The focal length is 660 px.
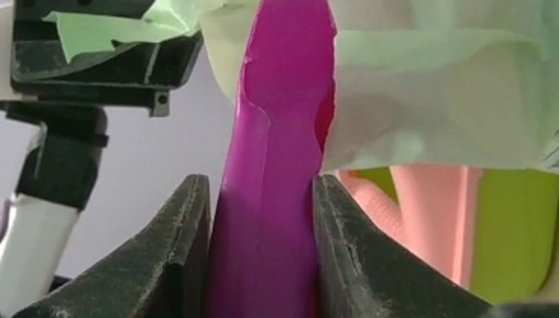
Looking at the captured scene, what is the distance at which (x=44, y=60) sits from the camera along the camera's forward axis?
365 millimetres

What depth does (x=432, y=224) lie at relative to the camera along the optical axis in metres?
0.423

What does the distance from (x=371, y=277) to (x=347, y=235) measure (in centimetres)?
1.8

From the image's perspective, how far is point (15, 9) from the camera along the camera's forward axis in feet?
1.193

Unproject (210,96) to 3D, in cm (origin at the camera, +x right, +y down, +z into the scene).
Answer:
(-10.4, -9.4, 98.4)

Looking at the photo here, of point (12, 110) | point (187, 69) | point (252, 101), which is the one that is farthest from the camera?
point (12, 110)

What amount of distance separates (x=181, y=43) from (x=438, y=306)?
12.39 inches

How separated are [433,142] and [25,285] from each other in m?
0.484

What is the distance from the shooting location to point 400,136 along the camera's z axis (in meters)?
0.198

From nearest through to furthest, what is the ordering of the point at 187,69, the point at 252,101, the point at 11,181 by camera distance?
the point at 252,101
the point at 187,69
the point at 11,181

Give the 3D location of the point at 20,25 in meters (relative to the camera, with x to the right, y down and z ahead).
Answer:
(-0.146, -0.075, 0.364)

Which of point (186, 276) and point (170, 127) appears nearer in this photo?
point (186, 276)

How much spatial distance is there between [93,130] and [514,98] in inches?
13.99

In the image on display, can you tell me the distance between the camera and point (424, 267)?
0.092 metres

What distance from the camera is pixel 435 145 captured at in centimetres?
20.4

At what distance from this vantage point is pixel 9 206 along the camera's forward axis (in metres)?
0.529

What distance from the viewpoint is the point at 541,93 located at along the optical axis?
21.0cm

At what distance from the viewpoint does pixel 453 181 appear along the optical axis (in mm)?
412

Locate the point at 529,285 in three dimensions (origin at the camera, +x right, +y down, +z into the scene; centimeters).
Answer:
(16.9, 8.5, 45.5)

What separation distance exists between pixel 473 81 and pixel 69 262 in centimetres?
91.0

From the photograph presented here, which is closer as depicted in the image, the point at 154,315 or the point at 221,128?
the point at 154,315

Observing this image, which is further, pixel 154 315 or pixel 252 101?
pixel 252 101

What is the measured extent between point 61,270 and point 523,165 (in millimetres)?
901
